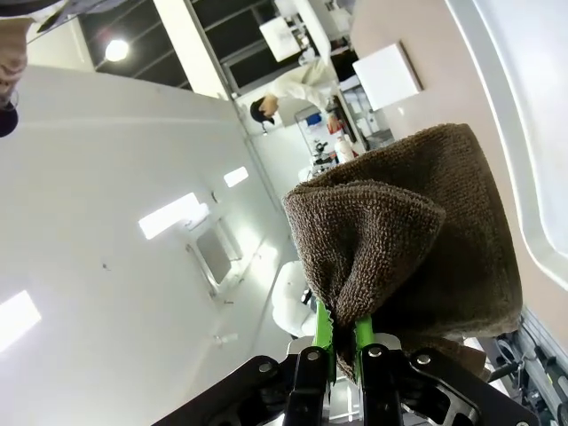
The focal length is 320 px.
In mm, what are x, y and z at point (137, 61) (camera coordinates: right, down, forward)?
(-2496, -2826, 4813)

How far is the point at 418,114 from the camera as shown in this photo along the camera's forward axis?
0.630 metres

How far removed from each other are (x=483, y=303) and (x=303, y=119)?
5.501 meters

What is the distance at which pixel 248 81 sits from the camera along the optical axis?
18.470ft

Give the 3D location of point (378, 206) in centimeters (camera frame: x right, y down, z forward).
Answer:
(3.6, -0.6, 11.4)

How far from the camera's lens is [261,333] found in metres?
3.432

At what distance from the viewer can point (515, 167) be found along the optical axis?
11.04 inches

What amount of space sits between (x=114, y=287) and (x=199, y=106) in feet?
10.145

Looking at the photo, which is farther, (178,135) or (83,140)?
(178,135)

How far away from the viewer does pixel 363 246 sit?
12.0cm

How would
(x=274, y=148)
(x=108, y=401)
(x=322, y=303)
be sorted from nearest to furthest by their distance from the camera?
(x=322, y=303) → (x=108, y=401) → (x=274, y=148)

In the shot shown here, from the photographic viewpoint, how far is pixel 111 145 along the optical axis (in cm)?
229.2

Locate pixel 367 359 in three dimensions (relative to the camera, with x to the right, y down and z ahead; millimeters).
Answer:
(28, 43, 93)

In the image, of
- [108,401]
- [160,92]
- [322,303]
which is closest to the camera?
[322,303]

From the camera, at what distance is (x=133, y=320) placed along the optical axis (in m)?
1.912

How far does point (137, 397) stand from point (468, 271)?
6.841 ft

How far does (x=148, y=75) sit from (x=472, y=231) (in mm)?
5926

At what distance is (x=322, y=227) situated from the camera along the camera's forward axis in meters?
0.126

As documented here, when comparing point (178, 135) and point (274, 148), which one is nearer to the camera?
point (178, 135)

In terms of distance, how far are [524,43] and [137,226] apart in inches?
97.46

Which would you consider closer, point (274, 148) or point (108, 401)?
point (108, 401)

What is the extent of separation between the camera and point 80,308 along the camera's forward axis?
5.093ft

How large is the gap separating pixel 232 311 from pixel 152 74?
4.284m
